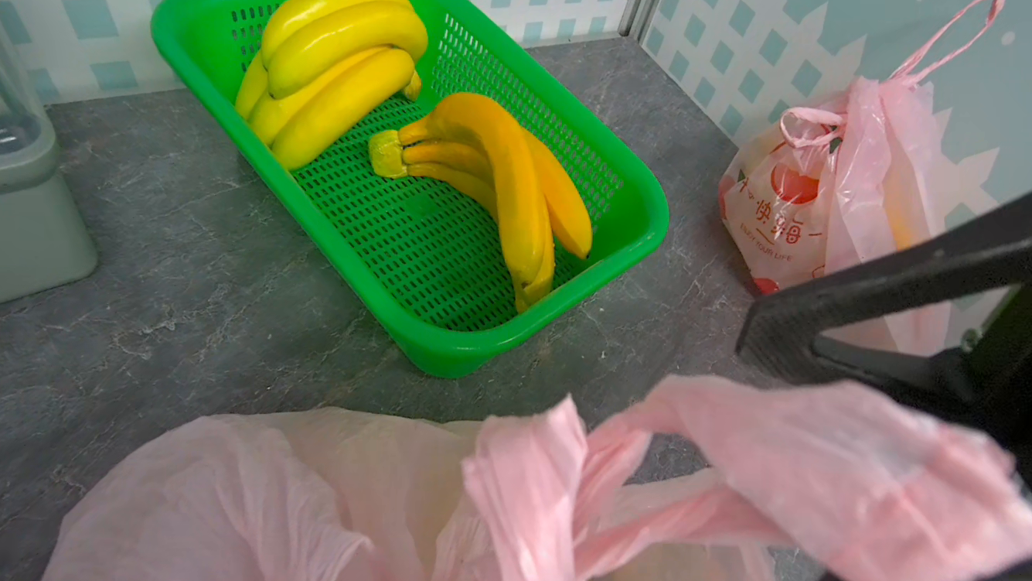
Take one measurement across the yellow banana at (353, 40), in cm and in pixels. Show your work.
Real size ≈ 13.6 cm
Endpoints: (267, 65), (421, 22)
Size in the image = √((421 − 267)² + (65 − 22)²) = 160 px
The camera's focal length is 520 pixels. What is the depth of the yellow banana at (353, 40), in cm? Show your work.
Depth = focal length × real size ÷ size in the image = 520 × 13.6 ÷ 160 = 44.2 cm
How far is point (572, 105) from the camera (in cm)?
46.1
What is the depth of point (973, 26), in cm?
51.3
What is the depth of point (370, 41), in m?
0.44
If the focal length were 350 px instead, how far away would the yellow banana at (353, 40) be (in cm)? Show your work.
Depth = focal length × real size ÷ size in the image = 350 × 13.6 ÷ 160 = 29.8 cm
